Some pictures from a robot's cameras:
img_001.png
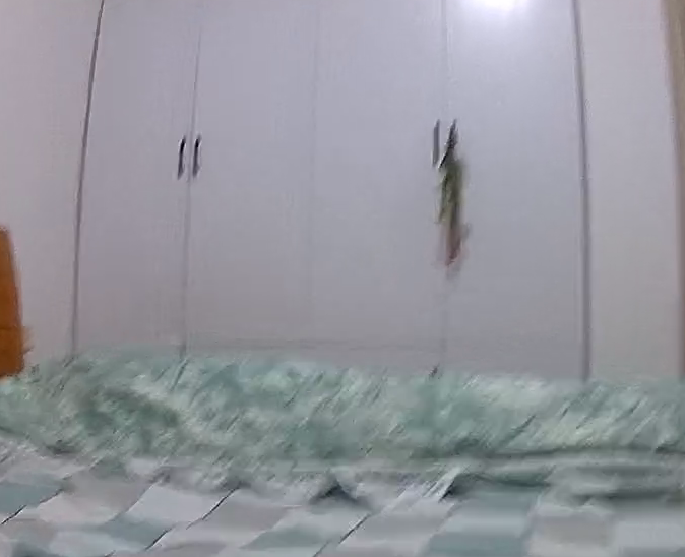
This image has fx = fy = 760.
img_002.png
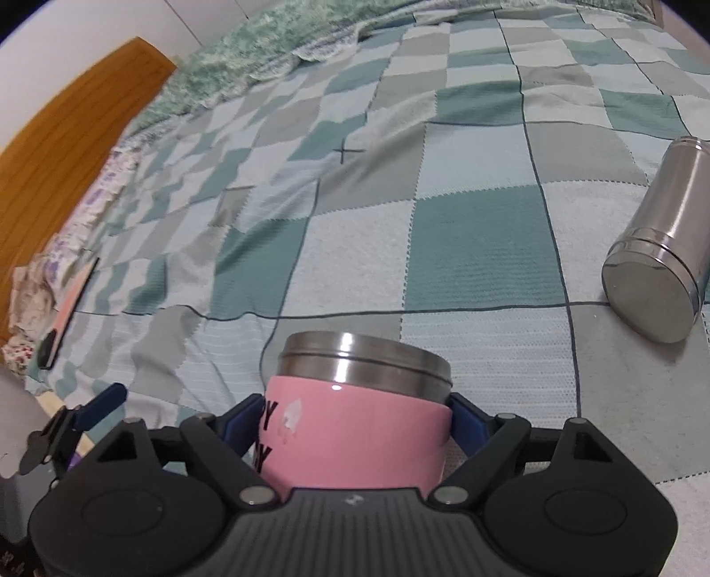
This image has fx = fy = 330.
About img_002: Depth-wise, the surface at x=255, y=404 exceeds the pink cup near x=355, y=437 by three centimetres.
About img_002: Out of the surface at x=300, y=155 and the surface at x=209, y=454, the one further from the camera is the surface at x=300, y=155.
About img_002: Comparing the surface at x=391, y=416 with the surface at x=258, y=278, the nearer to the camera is the surface at x=391, y=416.
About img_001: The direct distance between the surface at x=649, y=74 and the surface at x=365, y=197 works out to one hundred one centimetres.
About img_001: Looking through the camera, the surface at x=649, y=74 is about two hundred twenty-seven centimetres away.
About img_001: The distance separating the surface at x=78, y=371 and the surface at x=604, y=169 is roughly one hundred sixty-six centimetres.
